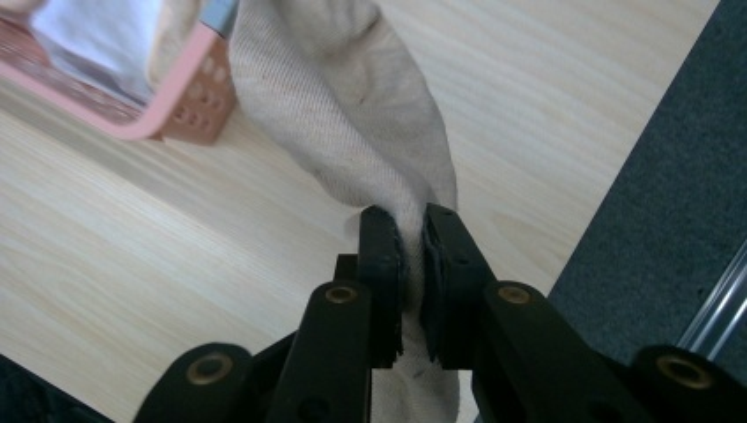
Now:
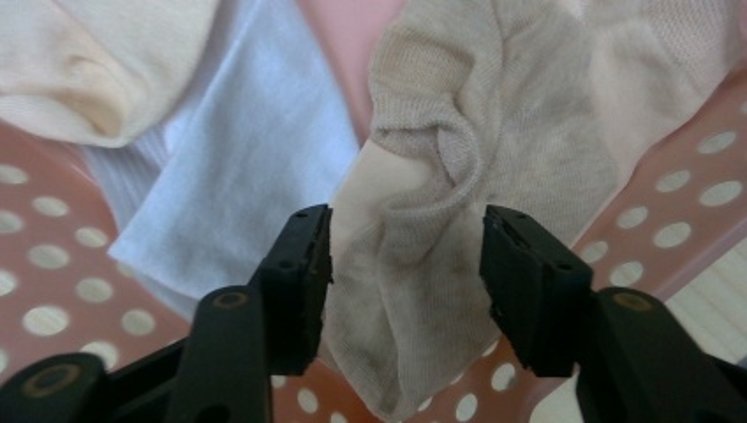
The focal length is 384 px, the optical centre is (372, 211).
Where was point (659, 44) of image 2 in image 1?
out of view
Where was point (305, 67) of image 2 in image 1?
out of view
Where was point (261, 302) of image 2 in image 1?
on the gripper
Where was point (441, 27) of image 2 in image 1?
out of view
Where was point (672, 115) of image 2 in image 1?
out of view
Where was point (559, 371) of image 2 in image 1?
on the gripper
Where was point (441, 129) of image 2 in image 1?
out of view
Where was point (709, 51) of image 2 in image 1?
out of view
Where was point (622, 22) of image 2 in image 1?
out of view
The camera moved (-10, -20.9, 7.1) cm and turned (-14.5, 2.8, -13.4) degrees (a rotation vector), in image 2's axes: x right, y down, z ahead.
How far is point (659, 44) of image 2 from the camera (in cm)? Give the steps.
Match in image 1: out of view, so can't triangulate
Depth ~ 11.3 cm
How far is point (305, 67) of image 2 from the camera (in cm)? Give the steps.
Match in image 1: out of view, so can't triangulate
Depth ~ 11.5 cm
